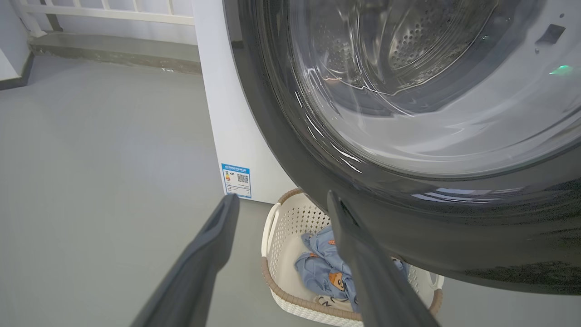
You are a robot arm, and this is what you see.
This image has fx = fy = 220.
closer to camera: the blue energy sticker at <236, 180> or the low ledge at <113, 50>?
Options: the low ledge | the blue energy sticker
the blue energy sticker

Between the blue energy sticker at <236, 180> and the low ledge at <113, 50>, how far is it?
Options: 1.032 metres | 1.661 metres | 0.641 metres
1.032 metres

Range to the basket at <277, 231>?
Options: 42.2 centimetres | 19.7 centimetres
42.2 centimetres

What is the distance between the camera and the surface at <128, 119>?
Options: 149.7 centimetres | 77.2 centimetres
77.2 centimetres

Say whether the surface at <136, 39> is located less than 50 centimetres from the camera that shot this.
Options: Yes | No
No

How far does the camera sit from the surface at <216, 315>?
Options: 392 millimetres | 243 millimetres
392 millimetres

